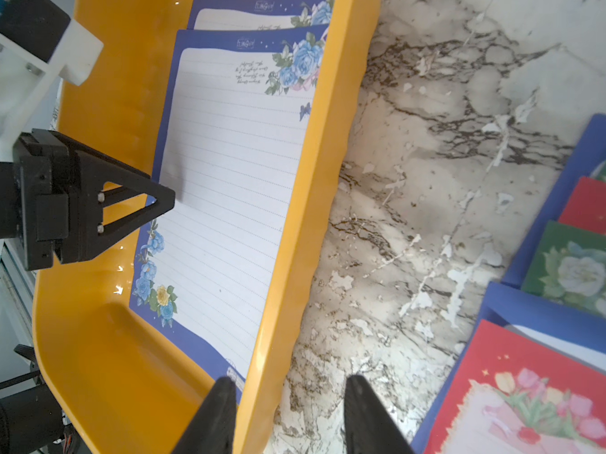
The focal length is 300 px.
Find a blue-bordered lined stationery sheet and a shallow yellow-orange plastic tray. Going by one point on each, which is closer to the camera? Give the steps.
Blue-bordered lined stationery sheet: pixel (244, 76), depth ≈ 22.8 cm
Shallow yellow-orange plastic tray: pixel (131, 389), depth ≈ 25.5 cm
Compare the depths: 22.8 < 25.5
Closer to the camera: blue-bordered lined stationery sheet
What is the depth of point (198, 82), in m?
0.253
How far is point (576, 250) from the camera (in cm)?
13.3
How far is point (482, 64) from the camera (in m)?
0.155
